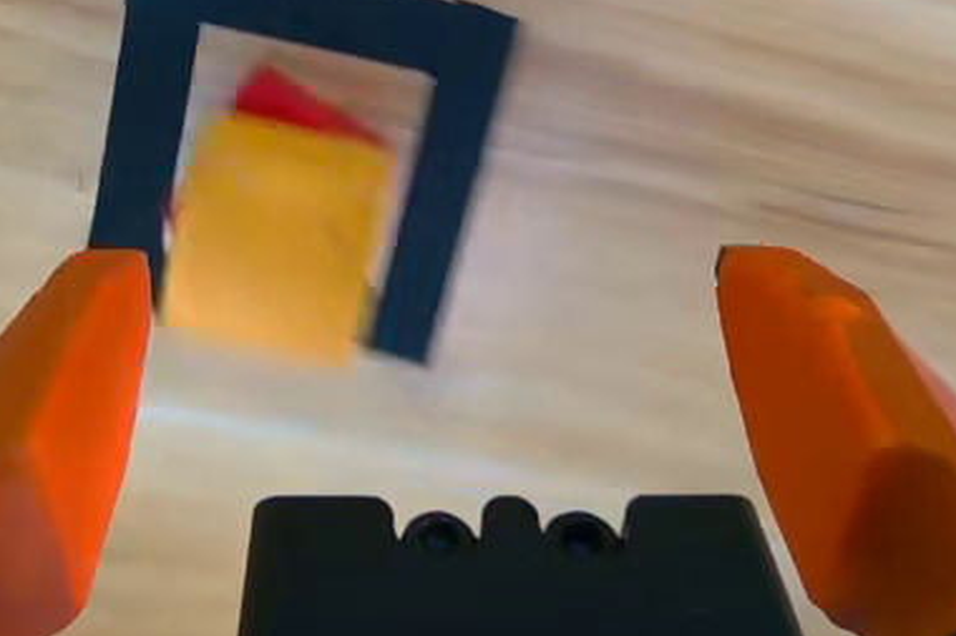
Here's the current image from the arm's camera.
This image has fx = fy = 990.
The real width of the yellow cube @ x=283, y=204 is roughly 4 centimetres.
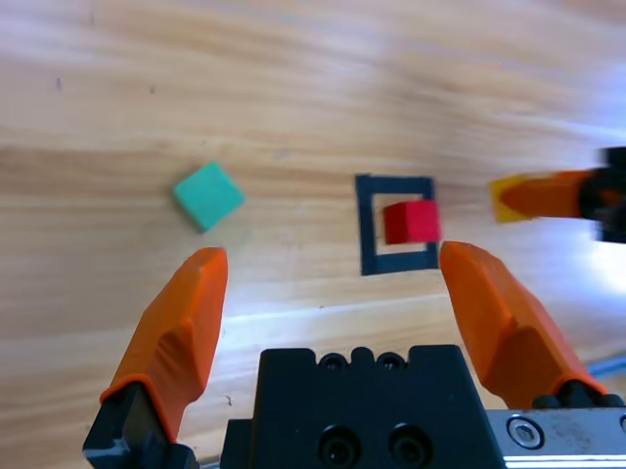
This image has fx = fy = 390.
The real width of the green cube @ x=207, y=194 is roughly 4 centimetres.
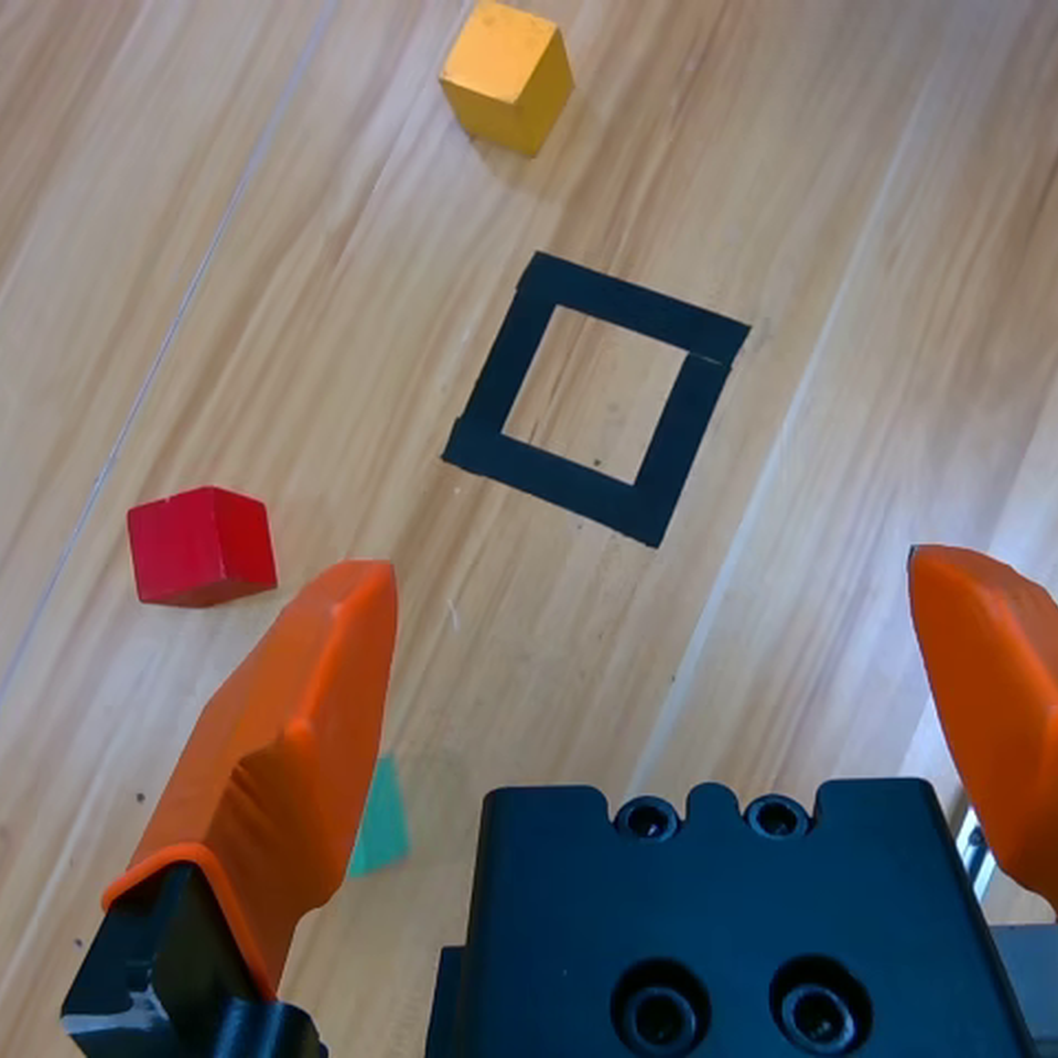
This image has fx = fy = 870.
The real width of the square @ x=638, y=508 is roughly 10 centimetres.
